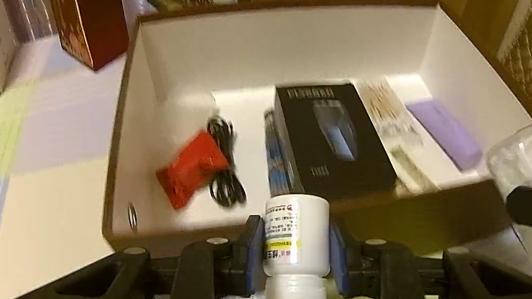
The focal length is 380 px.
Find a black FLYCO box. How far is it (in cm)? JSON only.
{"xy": [335, 157], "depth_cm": 30.5}
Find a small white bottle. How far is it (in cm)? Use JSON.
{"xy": [296, 254], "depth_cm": 13.5}
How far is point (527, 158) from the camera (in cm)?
16.5
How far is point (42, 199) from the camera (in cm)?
32.4
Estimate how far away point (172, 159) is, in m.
0.369
